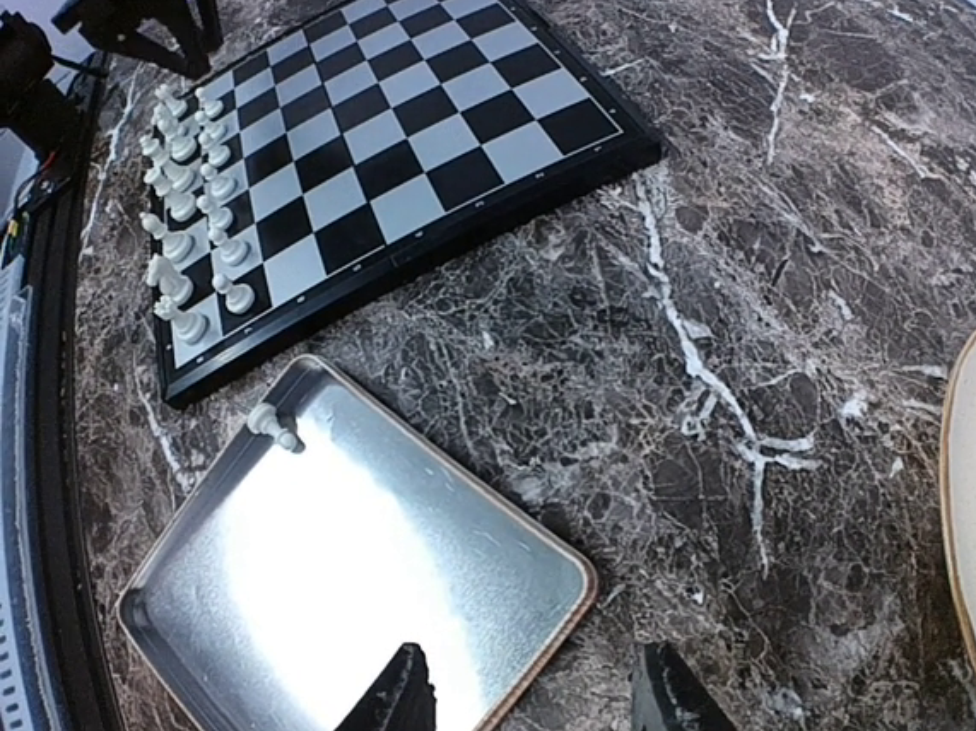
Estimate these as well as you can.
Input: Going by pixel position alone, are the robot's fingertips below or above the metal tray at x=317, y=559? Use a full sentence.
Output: The robot's fingertips appear below the metal tray at x=317, y=559 in the camera image.
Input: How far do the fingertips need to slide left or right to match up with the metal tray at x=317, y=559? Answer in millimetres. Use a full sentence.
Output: With respect to the gripper tips, the lateral displacement of the metal tray at x=317, y=559 is 92 mm left.
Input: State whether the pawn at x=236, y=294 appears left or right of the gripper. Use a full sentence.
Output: Aligning the TCP with the pawn at x=236, y=294 requires a shift to the left.
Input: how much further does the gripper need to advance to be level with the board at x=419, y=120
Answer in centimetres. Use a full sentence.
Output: The approach depth from the fingertips to the board at x=419, y=120 is about 27 cm.
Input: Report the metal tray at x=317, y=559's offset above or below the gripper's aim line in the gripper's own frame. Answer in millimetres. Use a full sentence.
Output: For the arm to point straight at the metal tray at x=317, y=559, its up/down shift in the gripper's own frame is 82 mm down.
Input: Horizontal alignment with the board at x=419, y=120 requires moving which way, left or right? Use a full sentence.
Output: Horizontally, the board at x=419, y=120 is offset from the gripper to the left.
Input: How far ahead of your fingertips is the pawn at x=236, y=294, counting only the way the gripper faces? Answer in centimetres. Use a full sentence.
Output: Ignoring sideways offset, the pawn at x=236, y=294 is ahead of the fingertips along the gripper's pointing direction by 20 cm.
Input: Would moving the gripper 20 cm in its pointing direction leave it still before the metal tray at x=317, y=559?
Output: No.
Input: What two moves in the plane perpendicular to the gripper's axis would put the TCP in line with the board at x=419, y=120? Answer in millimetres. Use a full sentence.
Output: The in-plane displacement from the gripper axis to the board at x=419, y=120 amounts to 63 mm left and 84 mm up.
